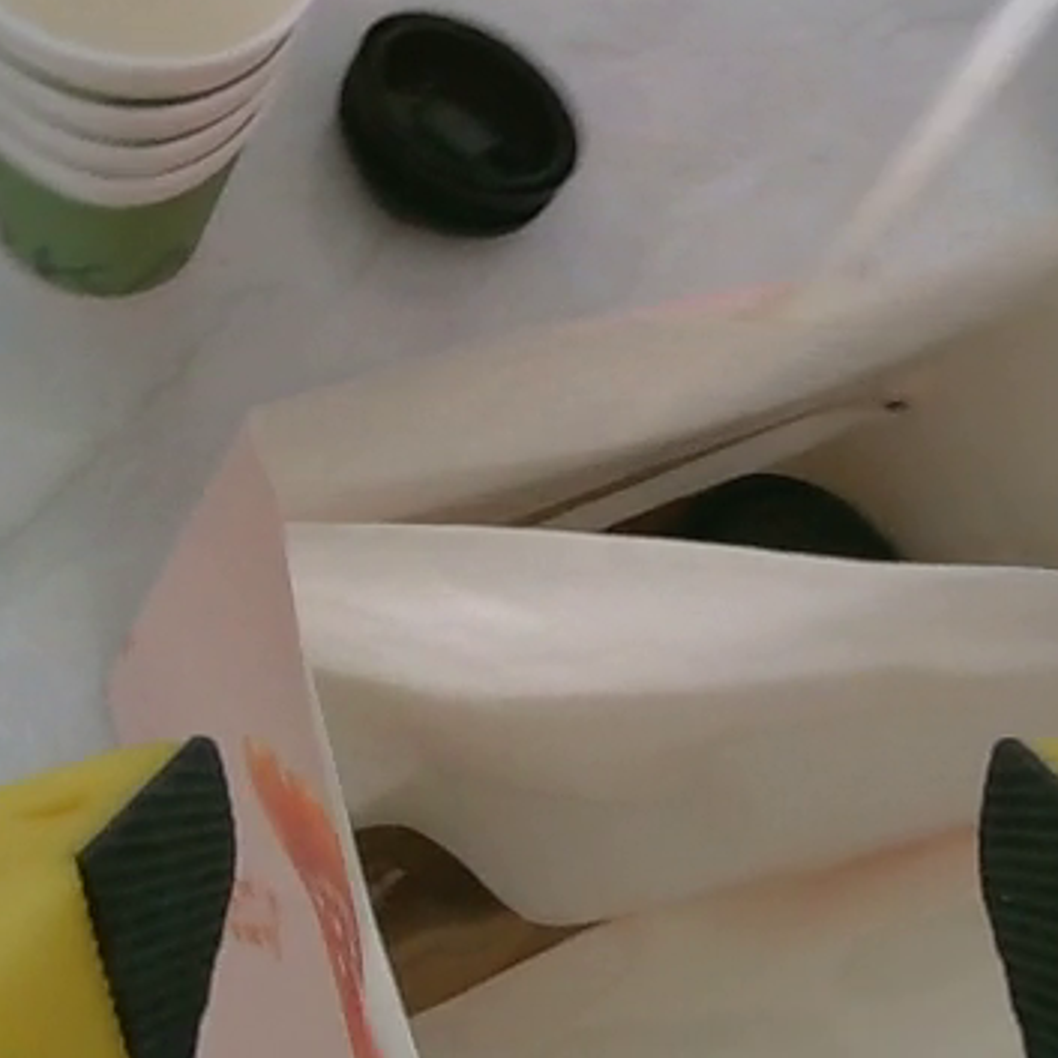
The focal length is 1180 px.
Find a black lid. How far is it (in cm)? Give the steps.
Pixel: (463, 136)
Edge pixels: (346, 75), (560, 183)
Size in pixels = √((560 - 346)² + (183 - 75)²) = 240 px
Real size ≈ 8.4 cm
Depth = focal length × real size / size in pixels = 1180 × 8.4 / 240 = 41.3 cm
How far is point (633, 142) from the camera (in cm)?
50.0
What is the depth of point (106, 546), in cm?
35.5
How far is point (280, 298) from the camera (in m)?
0.409
